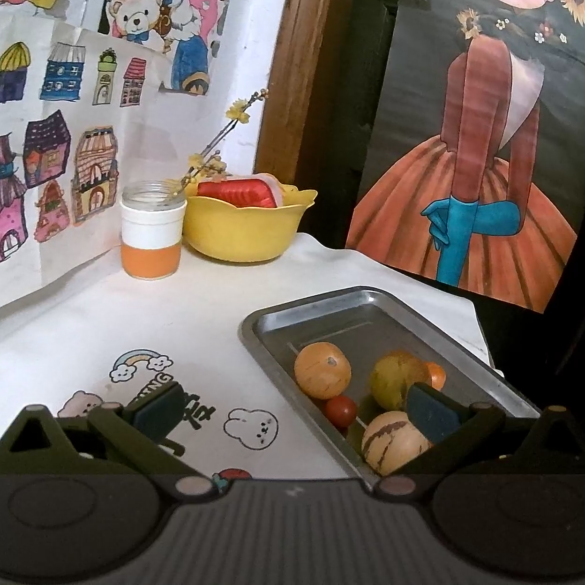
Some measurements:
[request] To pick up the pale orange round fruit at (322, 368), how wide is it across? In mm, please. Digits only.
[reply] 45
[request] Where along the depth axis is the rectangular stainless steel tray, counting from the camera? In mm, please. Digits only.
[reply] 399
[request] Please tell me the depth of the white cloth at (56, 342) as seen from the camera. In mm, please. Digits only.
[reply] 268
